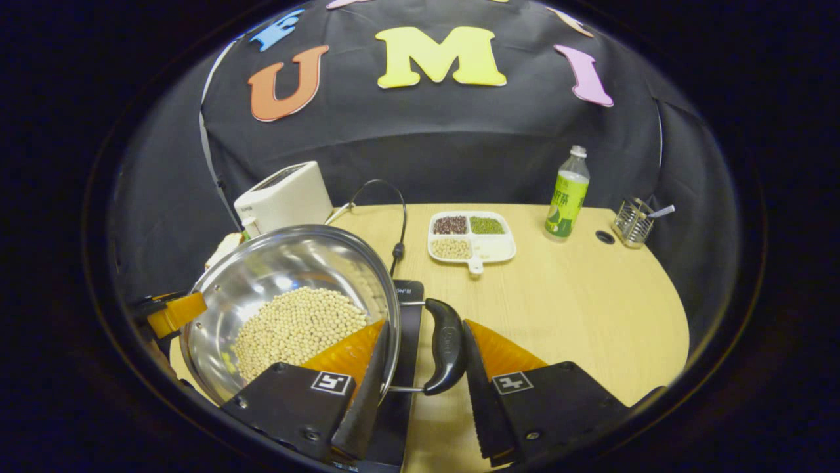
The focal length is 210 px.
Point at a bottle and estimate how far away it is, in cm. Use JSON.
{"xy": [573, 173], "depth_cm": 27.9}
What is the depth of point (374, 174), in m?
0.581
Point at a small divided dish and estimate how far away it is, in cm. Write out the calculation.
Pixel: (491, 245)
Endpoints: (427, 242), (514, 242)
Size in pixels = 514 − 427 = 87 px
Physical size ≈ 16.3 cm
Distance from the camera = focal length × physical size ÷ size in pixels = 210 × 16.3 ÷ 87 = 39.3 cm
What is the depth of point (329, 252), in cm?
21.5
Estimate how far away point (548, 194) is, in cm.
58.1
